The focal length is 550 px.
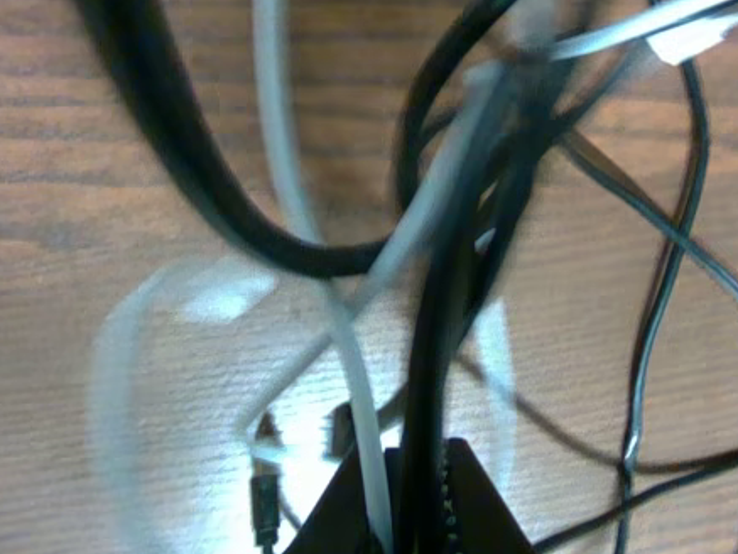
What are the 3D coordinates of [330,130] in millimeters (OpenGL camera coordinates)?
(-13, 52, -196)

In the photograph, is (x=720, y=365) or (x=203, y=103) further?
(x=720, y=365)

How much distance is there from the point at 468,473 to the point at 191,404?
0.489 ft

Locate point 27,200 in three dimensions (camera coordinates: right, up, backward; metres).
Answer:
(-0.113, 0.026, -0.191)

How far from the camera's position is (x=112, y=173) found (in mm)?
192

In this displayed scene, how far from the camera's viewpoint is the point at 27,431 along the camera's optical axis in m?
0.199

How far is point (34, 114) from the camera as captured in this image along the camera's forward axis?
188mm

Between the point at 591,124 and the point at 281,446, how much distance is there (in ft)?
0.556

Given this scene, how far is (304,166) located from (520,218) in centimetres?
8.3

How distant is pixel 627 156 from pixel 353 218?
10.9cm

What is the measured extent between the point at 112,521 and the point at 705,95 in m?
0.277

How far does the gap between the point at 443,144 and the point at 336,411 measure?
10.6cm

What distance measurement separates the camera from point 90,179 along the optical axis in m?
0.192

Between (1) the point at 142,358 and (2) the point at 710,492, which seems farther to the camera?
(2) the point at 710,492

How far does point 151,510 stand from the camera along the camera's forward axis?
0.206m

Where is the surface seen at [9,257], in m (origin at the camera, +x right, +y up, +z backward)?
(-0.120, 0.007, -0.192)

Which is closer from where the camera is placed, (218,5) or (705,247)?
(218,5)

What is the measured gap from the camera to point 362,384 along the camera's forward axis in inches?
8.16

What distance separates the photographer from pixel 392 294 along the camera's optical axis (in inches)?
7.97

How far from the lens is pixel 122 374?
20.0 cm

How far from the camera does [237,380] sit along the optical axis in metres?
0.204
